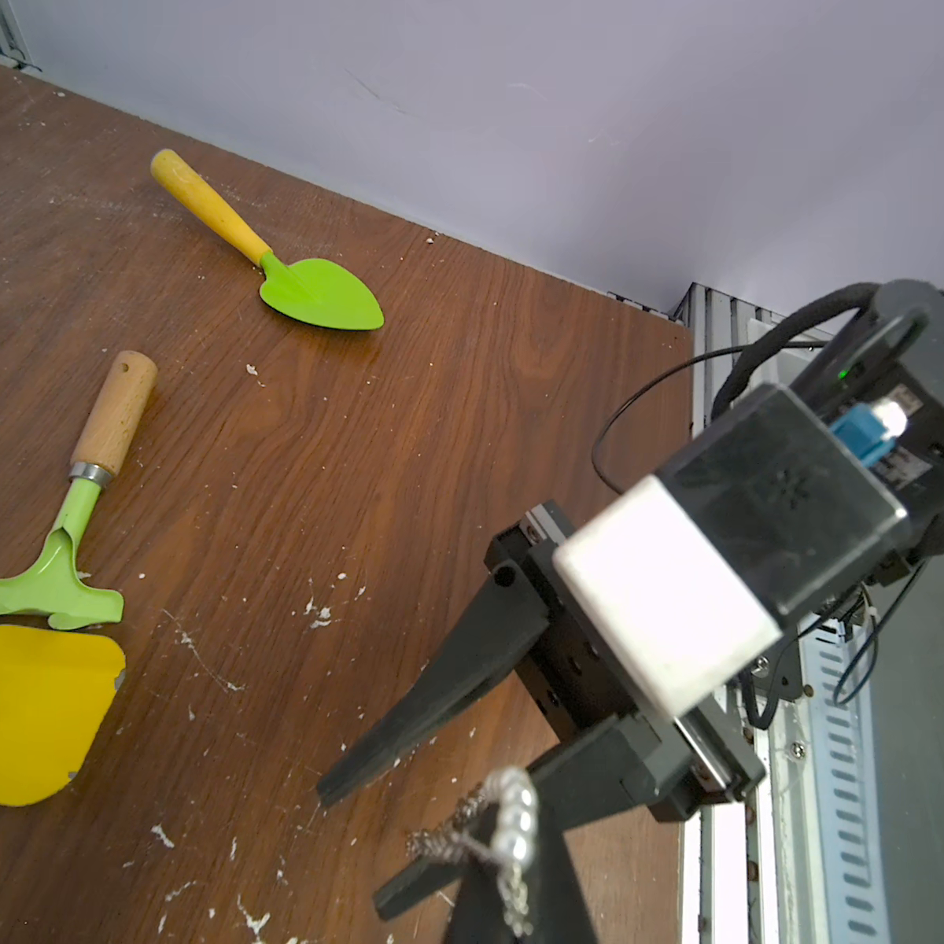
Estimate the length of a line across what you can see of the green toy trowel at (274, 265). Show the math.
Physical size ≈ 18.9 cm
Edges: (171, 194), (368, 329)
Apparent size = sqrt((368 - 171)^2 + (329 - 194)^2) = 239 px
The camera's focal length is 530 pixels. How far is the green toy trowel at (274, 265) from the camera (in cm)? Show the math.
Distance = focal length * physical size / apparent size = 530 * 18.9 / 239 = 41.9 cm
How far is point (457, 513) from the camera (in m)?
0.364
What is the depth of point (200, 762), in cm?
25.9
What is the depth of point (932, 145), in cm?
44.7
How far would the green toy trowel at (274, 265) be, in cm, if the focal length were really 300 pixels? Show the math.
Distance = focal length * physical size / apparent size = 300 * 18.9 / 239 = 23.7 cm
